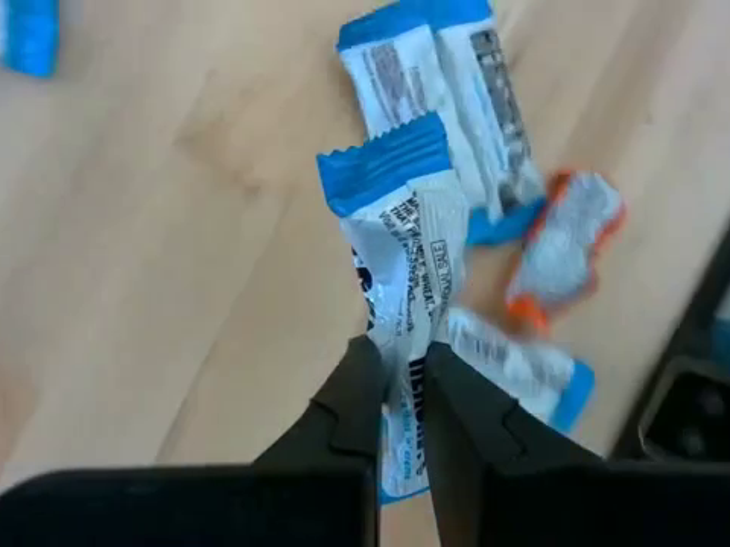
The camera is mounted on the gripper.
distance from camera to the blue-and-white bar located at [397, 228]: 103 mm
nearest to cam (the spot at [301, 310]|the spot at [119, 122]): The spot at [119, 122]
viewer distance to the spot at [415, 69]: 170 mm
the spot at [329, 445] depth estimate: 62 mm
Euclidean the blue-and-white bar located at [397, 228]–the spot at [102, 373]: 125 mm
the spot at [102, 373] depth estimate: 168 mm
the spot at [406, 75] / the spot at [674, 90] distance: 130 mm
